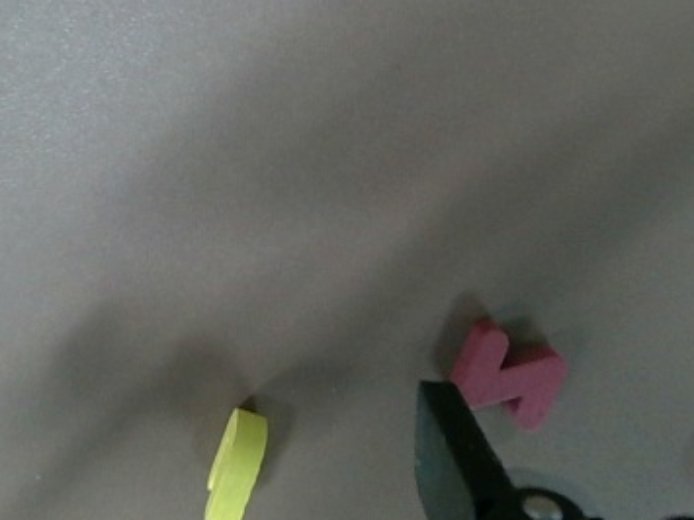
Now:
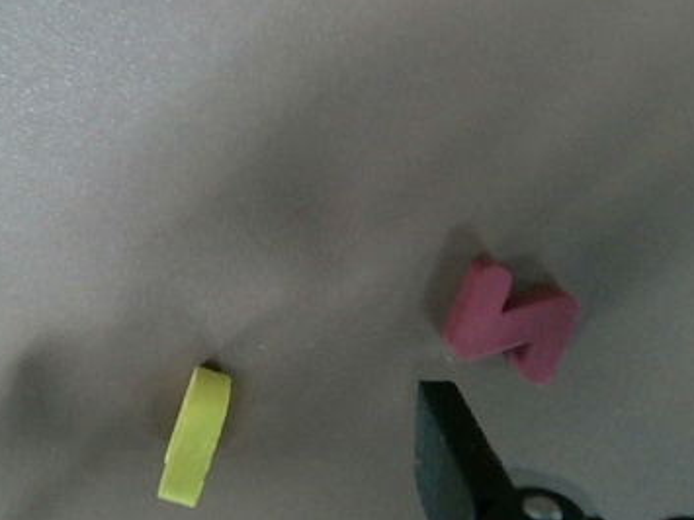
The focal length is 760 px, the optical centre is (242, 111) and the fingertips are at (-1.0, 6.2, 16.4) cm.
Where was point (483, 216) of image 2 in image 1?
[486, 284]
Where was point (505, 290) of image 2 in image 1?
[503, 350]
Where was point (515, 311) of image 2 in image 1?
[511, 369]
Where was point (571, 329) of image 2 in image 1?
[559, 385]
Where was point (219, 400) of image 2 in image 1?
[257, 440]
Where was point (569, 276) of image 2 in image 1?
[559, 338]
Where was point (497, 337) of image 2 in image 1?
[495, 390]
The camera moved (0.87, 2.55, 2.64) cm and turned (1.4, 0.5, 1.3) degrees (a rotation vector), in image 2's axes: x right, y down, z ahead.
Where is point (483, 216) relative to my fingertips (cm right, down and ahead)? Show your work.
Match in image 1: (486, 284)
Lens distortion: small
With the camera's turn undone = (486, 284) rotated by (-1.4, -0.5, -1.3) degrees = (484, 298)
Parallax in y = 298 - 216 = 82 px
Pixels from centre = 298 - 111 = 187 px
Depth = (focal length * move down - pixels from centre * move ahead) / parallax = (760 * 2.55 - 187 * 2.64) / 82 = (1938 - 493.68) / 82 = 1444.32 / 82 = 17.6 cm
Right of the camera = (x - centre x) * depth / focal length = (483 - 242) * 17.6 / 760 = 5.6 cm
Down from the camera = (y - centre y) * depth / focal length = (216 - 111) * 17.6 / 760 = 2.4 cm
Offset = (right, down, depth) - fingertips = (5.6, 2.4, 17.6) - (-1.0, 6.2, 16.4) = (6.6, -3.8, 1.2) cm
Would the fingertips close on that exact spot? no
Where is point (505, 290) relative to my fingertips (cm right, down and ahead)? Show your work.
Match in image 1: (503, 350)
Lens distortion: small
With the camera's turn undone = (503, 350) rotated by (-1.4, -0.5, -1.3) degrees = (503, 364)
Parallax in y = 364 - 290 = 74 px
Pixels from centre = 364 - 111 = 253 px
Depth = (focal length * move down - pixels from centre * move ahead) / parallax = (760 * 2.55 - 253 * 2.64) / 74 = (1938 - 667.92) / 74 = 1270.08 / 74 = 17.2 cm
Right of the camera = (x - centre x) * depth / focal length = (505 - 242) * 17.2 / 760 = 6.0 cm
Down from the camera = (y - centre y) * depth / focal length = (290 - 111) * 17.2 / 760 = 4.1 cm
Offset = (right, down, depth) - fingertips = (6.0, 4.1, 17.2) - (-1.0, 6.2, 16.4) = (7.0, -2.1, 0.8) cm
Would the fingertips close on that exact spot? no
